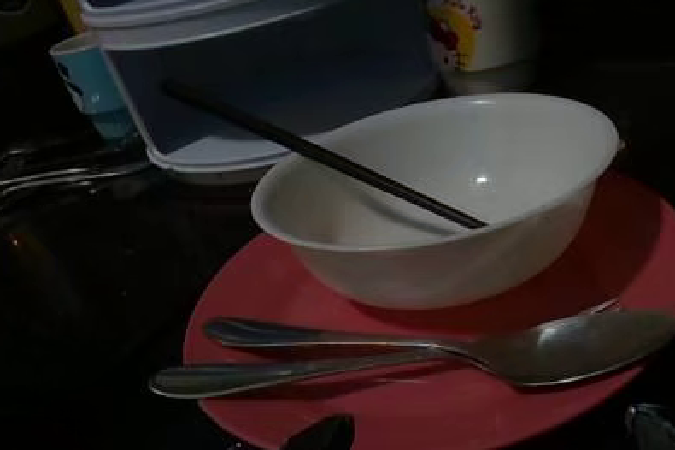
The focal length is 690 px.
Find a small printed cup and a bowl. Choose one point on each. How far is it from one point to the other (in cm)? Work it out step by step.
Small printed cup: at (481, 0), depth ~ 44.7 cm
Bowl: at (518, 161), depth ~ 32.9 cm
Offset across the image ~ 13.4 cm
Depth offset = 44.7 - 32.9 = 11.8 cm
Total distance = sqrt(offset across the image**2 + depth offset**2) = sqrt(13.4**2 + 11.8**2) = 17.9 cm
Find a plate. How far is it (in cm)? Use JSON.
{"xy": [428, 411], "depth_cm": 23.6}
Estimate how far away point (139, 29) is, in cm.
42.1
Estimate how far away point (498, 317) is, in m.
0.271
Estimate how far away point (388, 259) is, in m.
0.243
